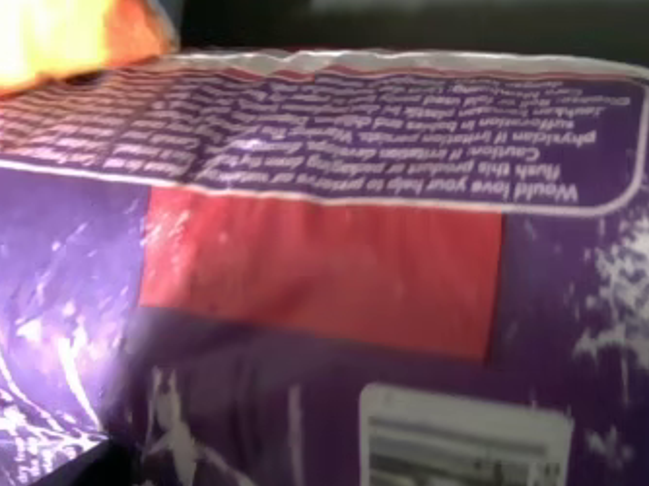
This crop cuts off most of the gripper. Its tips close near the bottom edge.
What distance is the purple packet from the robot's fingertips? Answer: 4.2 centimeters
